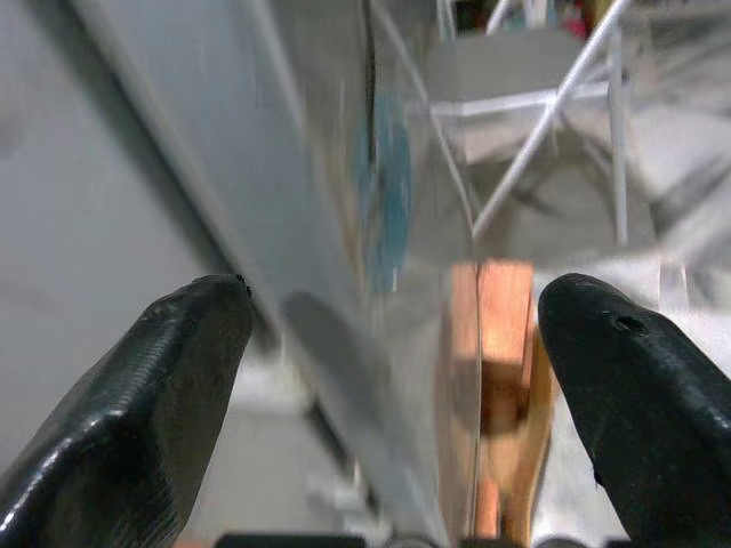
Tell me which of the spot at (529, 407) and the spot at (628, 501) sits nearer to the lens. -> spot at (628, 501)
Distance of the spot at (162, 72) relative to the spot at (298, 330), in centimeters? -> 7.3
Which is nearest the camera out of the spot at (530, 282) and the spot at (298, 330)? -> spot at (298, 330)
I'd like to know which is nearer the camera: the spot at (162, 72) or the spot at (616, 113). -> spot at (162, 72)
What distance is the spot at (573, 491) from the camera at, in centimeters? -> 71.0
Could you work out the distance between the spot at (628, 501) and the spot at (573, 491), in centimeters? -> 75.8
